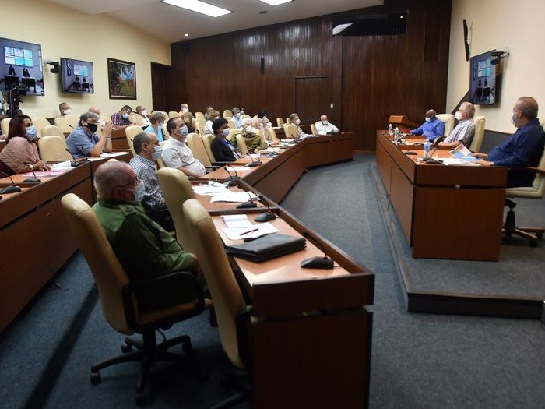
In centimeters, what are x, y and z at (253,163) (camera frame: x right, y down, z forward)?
(-20, -44, 517)

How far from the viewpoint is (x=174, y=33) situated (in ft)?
44.4

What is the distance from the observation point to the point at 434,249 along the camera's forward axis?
378 centimetres

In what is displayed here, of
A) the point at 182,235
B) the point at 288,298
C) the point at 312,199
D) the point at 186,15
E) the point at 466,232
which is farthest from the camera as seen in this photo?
the point at 186,15

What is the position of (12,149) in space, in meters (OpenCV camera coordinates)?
(-2.21, -0.46, 4.07)

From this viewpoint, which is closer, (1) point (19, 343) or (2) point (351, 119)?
(1) point (19, 343)

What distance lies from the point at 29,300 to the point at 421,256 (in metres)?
2.78

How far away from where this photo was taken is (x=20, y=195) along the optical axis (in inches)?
112

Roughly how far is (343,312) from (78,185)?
3233mm

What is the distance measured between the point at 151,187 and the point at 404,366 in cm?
221

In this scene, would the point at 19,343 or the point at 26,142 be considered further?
the point at 26,142

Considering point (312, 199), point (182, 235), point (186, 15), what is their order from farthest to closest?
point (186, 15) > point (312, 199) > point (182, 235)

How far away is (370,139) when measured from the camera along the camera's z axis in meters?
13.4

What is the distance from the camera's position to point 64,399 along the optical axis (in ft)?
7.22

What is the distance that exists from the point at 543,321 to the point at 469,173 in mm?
1179

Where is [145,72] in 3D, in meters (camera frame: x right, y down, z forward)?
(-3.44, -3.57, 13.06)

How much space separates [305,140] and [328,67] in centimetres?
476

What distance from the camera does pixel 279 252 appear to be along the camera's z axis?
2032 millimetres

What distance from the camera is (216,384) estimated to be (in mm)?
2305

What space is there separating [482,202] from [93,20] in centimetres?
944

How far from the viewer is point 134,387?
91.0 inches

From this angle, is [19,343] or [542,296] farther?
[542,296]

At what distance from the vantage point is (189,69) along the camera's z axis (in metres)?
14.7
